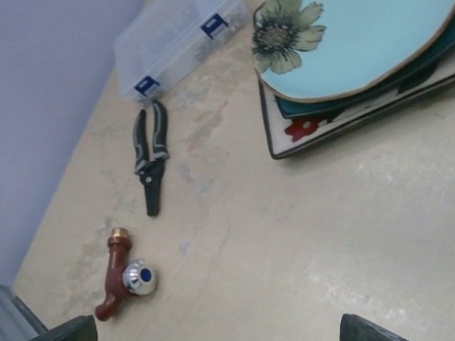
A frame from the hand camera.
Is a rightward sweep from the image centre the one that risks meeting the round teal plate near 345,26?
Answer: yes
After a quarter turn to the right, which edge would the round teal plate near 345,26 be closer to, the bottom or top?
Answer: bottom
